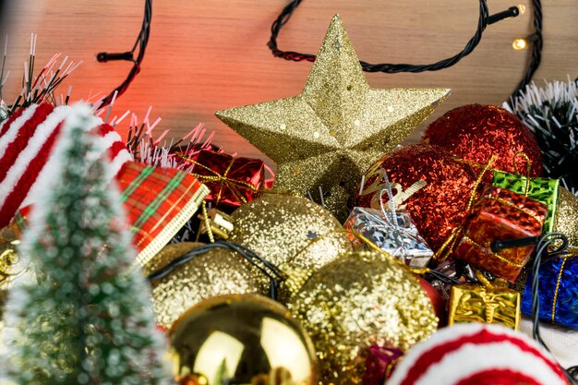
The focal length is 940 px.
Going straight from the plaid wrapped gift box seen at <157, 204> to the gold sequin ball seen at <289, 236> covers 0.063 m.
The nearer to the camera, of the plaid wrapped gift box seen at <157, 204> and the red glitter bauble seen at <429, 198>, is the plaid wrapped gift box.
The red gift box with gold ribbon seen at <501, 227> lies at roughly 0.435 m from the camera.
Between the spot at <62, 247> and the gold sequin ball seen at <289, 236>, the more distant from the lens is the gold sequin ball seen at <289, 236>.
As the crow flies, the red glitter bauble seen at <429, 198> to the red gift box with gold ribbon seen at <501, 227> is 0.055 m.
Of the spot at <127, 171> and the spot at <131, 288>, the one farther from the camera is the spot at <127, 171>.
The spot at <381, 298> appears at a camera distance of 0.385 m.
